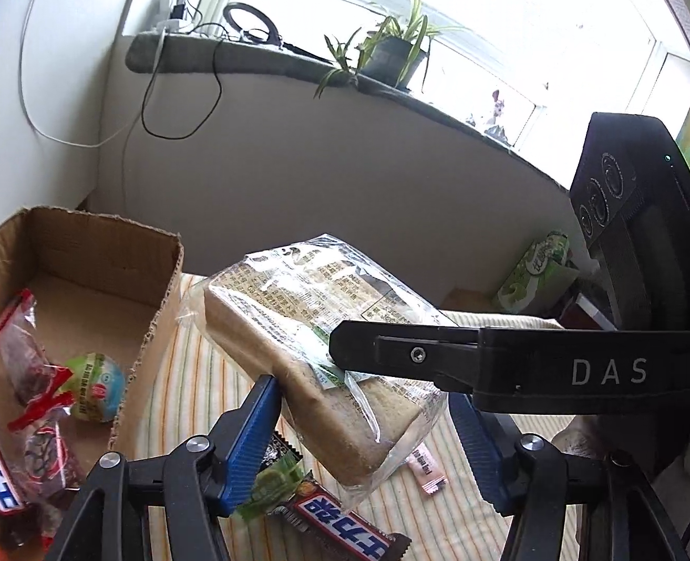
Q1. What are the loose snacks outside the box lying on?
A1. They are lying on a light-coloured cloth that covers the surface below the window.

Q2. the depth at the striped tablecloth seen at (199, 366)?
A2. The striped tablecloth seen at (199, 366) has a depth from the camera of 7.8 inches.

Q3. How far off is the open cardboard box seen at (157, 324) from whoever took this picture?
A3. Along the camera's viewing axis, the open cardboard box seen at (157, 324) is 5.5 inches out.

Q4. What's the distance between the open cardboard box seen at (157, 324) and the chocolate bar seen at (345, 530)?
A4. As the crow flies, the open cardboard box seen at (157, 324) to the chocolate bar seen at (345, 530) is 5.6 inches.

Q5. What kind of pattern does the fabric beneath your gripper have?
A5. Stripes

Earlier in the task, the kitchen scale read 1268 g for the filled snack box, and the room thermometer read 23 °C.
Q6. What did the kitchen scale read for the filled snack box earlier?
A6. 1268 g

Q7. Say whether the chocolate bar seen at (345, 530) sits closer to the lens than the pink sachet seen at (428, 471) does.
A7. Yes

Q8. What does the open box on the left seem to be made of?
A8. Brown cardboard

